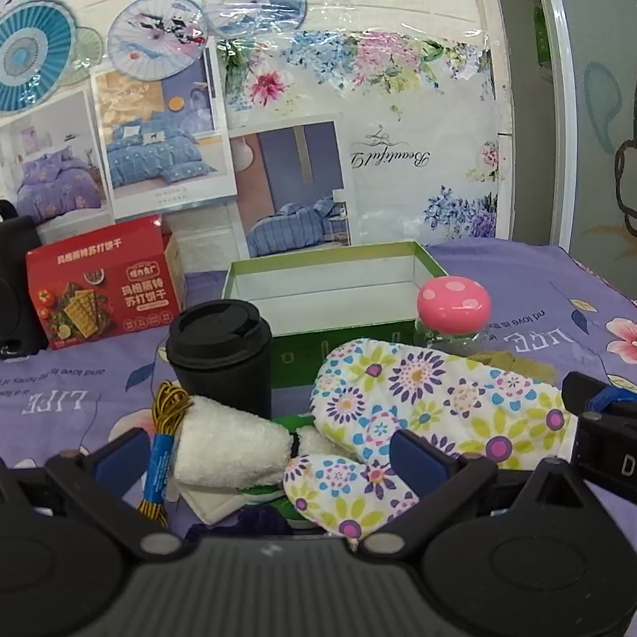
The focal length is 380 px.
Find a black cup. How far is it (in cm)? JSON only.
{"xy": [219, 351], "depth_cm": 27.6}
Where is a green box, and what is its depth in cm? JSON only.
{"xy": [330, 302], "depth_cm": 54.6}
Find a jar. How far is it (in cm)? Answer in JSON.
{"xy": [453, 311], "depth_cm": 27.8}
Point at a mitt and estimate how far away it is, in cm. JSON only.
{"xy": [415, 404], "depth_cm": 22.7}
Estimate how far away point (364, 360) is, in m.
0.281
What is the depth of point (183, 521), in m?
0.272
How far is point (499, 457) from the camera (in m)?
0.179
